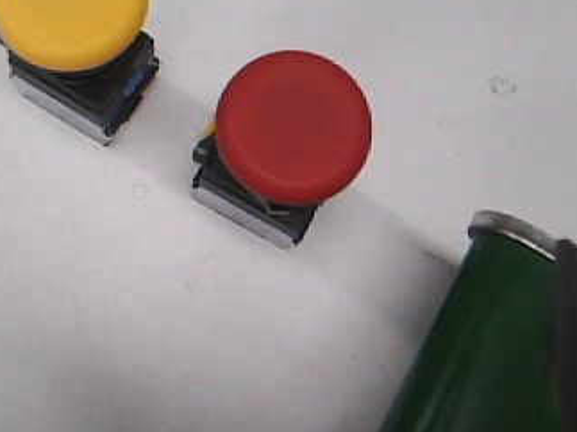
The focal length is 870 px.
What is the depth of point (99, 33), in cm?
21.4
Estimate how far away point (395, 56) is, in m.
0.301
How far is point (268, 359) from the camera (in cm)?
26.6
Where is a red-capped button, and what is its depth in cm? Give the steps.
Pixel: (292, 115)
Endpoints: (239, 73), (349, 183)
Size in the image = √((349 − 239)² + (183 − 73)²) = 156 px
Physical size ≈ 3.8 cm
Depth = focal length × physical size / size in the image = 870 × 3.8 / 156 = 21.2 cm
